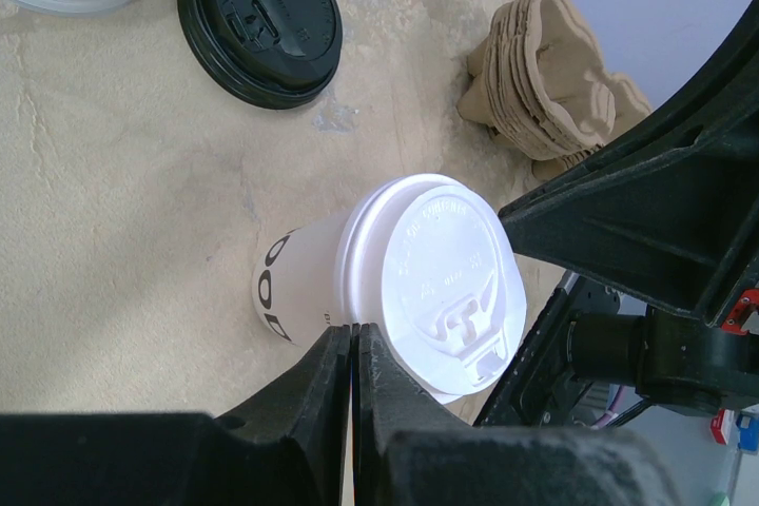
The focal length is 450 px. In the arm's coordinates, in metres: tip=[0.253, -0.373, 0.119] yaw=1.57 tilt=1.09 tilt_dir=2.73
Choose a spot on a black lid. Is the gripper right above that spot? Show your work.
Black lid: pixel (266, 42)
Spot straight below the gripper: (231, 324)
Offset right in the picture ≈ 0.001 m
Offset up in the picture ≈ 0.143 m
Picture right, in the arm's axes = (cos(yaw), sin(yaw)) = (cos(1.57), sin(1.57)) = (0.001, 1.000)
Picture up, in the arm's axes = (-sin(yaw), cos(yaw)) = (-1.000, 0.001)
Move = offset right × picture right + offset up × picture up = 0.001 × (0.001, 1.000) + 0.143 × (-1.000, 0.001) = (-0.143, 0.001) m
Target = tip + move = (0.253, -0.373) + (-0.143, 0.001) = (0.110, -0.372) m
Distance to move = √((-0.143)² + 0.001²) = 0.143 m
Lined up (within 0.02 m)? 0.143 ≥ 0.02, so no
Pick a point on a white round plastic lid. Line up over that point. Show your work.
White round plastic lid: pixel (452, 278)
Spot straight below the gripper: (231, 324)
Offset right in the picture ≈ 0.039 m
Offset up in the picture ≈ 0.019 m
Picture right, in the arm's axes = (cos(yaw), sin(yaw)) = (cos(1.57), sin(1.57)) = (0.001, 1.000)
Picture up, in the arm's axes = (-sin(yaw), cos(yaw)) = (-1.000, 0.001)
Move = offset right × picture right + offset up × picture up = 0.039 × (0.001, 1.000) + 0.019 × (-1.000, 0.001) = (-0.019, 0.039) m
Target = tip + move = (0.253, -0.373) + (-0.019, 0.039) = (0.234, -0.334) m
Distance to move = √((-0.019)² + 0.039²) = 0.043 m
Lined up before moving (within 0.02 m)? 0.043 ≥ 0.02, so no
